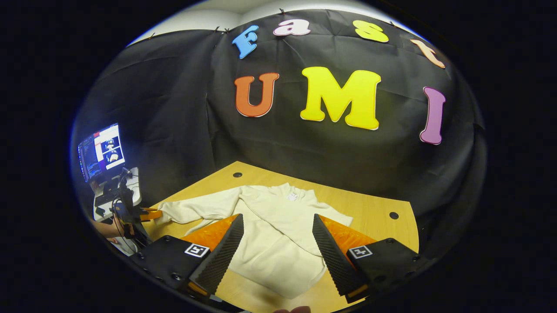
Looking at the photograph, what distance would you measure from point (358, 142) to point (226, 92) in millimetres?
888

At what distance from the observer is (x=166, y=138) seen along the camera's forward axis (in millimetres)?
776

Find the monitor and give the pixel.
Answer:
[101, 151]

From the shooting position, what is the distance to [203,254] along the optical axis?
5.9 centimetres

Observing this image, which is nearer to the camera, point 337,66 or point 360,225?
point 360,225

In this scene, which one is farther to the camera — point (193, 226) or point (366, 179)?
point (366, 179)

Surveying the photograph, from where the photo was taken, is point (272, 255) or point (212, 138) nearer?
point (272, 255)

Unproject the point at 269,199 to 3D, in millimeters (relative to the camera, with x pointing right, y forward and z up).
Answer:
(-41, 557, -187)

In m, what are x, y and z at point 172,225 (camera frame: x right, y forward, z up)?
(-0.420, 0.368, -0.294)

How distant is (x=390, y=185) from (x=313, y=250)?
1.757ft

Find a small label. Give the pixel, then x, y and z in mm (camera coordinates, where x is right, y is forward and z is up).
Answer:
[292, 196], at (59, 585, -181)

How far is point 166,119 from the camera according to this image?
73.2 centimetres

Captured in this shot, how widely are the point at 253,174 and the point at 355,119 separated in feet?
2.072

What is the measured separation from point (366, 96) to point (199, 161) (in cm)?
119.0

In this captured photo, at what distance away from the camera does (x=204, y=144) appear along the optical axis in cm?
97.6

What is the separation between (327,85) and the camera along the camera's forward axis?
52.8 centimetres

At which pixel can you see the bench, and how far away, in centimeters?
[374,218], 43.6 centimeters

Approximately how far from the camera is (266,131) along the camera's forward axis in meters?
0.777

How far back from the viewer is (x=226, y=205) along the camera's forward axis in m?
0.515

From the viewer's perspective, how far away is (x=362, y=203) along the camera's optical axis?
1.773 ft
